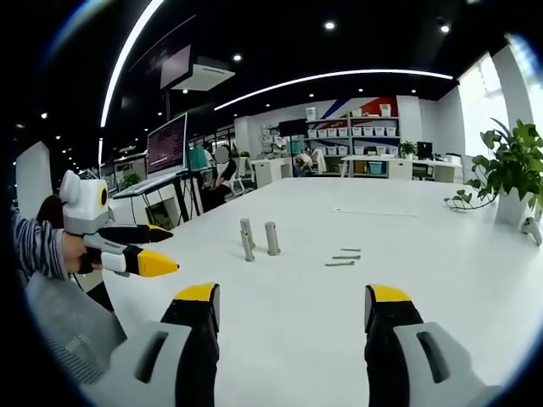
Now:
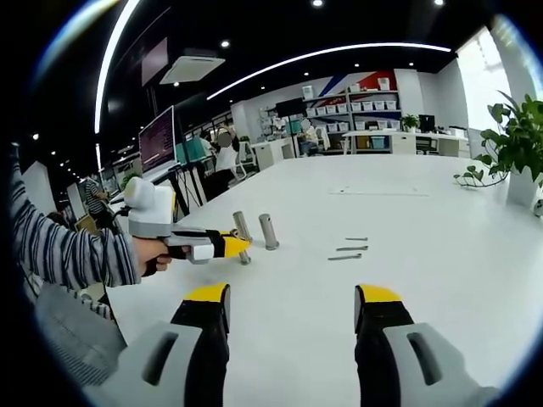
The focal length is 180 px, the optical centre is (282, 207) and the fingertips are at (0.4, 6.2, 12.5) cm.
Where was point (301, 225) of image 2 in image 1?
[301, 236]
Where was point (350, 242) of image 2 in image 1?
[345, 252]
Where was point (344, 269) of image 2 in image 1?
[339, 274]
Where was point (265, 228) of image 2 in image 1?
[270, 235]
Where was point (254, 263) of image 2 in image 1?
[256, 266]
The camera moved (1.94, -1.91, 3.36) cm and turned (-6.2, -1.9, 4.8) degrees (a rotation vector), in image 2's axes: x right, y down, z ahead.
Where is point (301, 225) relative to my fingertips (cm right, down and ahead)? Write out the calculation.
In image 1: (301, 236)
Lens distortion: too large to triangulate
Depth by eye ≈ 37.5 cm
Right of the camera = (x − centre x) × depth / focal length = (301 − 282) × 37.5 / 180 = 4.0 cm
Down from the camera = (y − centre y) × depth / focal length = (225 − 207) × 37.5 / 180 = 3.8 cm
From the fingertips = (right, down, depth) − fingertips = (4.0, 3.8, 37.5) − (0.4, 6.2, 12.5) = (3.6, -2.4, 25.0) cm
Is that point where the fingertips would close? no
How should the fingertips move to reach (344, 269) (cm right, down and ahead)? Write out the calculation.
In image 1: (339, 274)
Lens distortion: small
Without the rotation = (339, 274) rotated by (6.2, 1.9, -4.8) degrees = (348, 248)
Disparity in y = 248 − 269 = -21 px
Pixels from centre = 248 − 207 = 41 px
Depth = (focal length × move down − pixels from centre × move ahead) / disparity = (180 × (-1.91) − 41 × 3.36) / (-21) = (-343.8 − 137.76) / (-21) = -481.56 / (-21) = 22.9 cm
Right of the camera ≈ 8.6 cm
Down from the camera ≈ 8.6 cm
From the fingertips = (right, down, depth) − fingertips = (8.6, 8.6, 22.9) − (0.4, 6.2, 12.5) = (8.2, 2.4, 10.4) cm
Is that point where the fingertips would close? no
